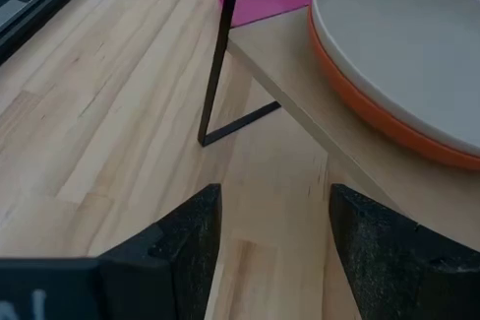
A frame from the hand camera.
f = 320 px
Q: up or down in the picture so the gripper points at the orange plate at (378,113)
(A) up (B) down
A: A
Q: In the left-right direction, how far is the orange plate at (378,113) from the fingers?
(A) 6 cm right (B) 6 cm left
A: A
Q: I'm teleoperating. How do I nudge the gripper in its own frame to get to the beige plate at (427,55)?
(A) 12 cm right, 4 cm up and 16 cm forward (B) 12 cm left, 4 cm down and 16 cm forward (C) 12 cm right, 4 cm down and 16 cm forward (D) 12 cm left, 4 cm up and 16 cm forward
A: A
